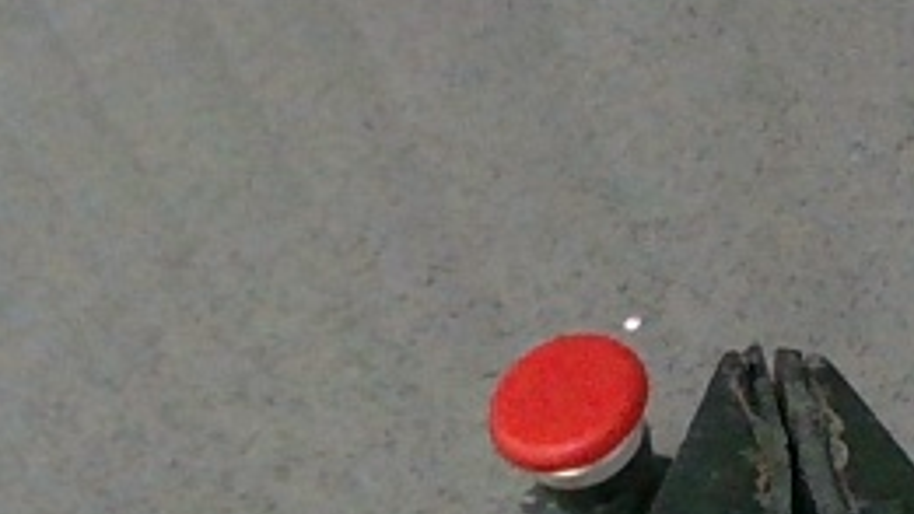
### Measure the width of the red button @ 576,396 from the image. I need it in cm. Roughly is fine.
4 cm.

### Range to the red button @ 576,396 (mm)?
316 mm.

